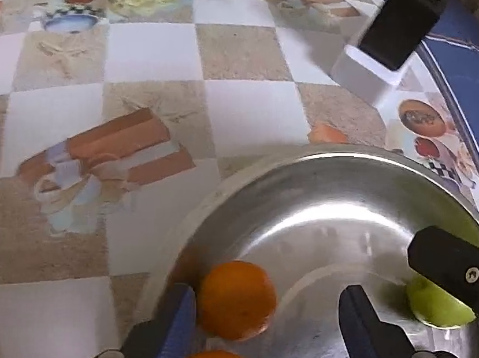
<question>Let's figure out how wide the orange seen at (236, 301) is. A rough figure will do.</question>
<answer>35 millimetres.</answer>
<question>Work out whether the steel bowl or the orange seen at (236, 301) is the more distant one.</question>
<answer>The steel bowl.</answer>
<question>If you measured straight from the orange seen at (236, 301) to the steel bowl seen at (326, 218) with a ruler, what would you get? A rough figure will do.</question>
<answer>83 millimetres.</answer>
